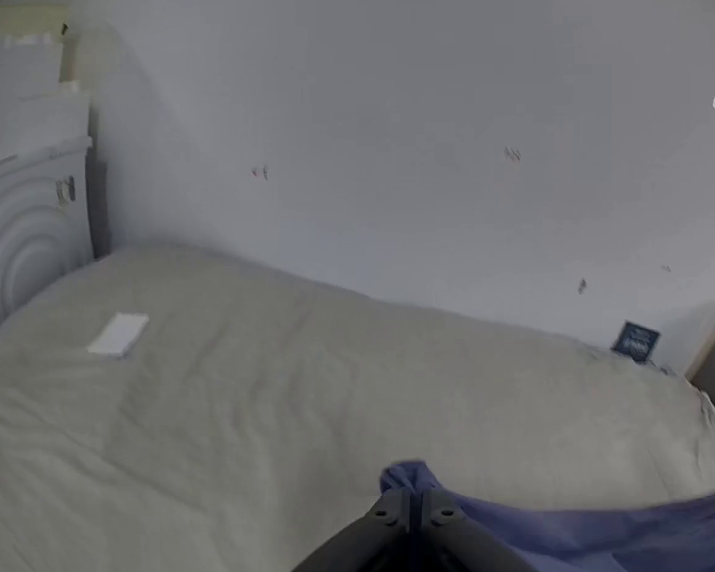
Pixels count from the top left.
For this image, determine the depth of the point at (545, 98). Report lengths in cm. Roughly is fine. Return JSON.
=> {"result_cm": 71}
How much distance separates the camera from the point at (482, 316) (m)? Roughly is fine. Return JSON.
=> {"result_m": 0.97}
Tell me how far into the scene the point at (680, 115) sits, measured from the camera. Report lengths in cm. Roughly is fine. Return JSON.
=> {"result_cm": 61}
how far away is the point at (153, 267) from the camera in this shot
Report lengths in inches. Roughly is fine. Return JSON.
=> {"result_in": 35}
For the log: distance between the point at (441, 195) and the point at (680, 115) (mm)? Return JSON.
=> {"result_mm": 755}
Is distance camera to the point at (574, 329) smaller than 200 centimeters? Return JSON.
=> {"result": true}
